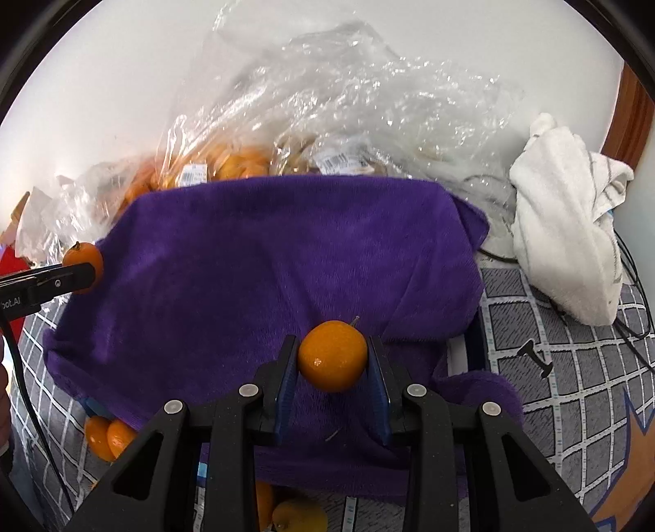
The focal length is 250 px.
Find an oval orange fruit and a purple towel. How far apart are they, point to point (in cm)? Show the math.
Oval orange fruit: at (333, 355), depth ≈ 9.9 cm
Purple towel: at (212, 272), depth ≈ 18.5 cm
Offset in the image plane ≈ 10.1 cm
Depth offset = 18.5 − 9.9 = 8.6 cm
Straight-line distance = √(offset in the image plane² + depth offset²) = √(10.1² + 8.6²) = 13.3 cm
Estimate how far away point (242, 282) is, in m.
0.176
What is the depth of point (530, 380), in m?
0.114
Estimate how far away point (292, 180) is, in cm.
20.1
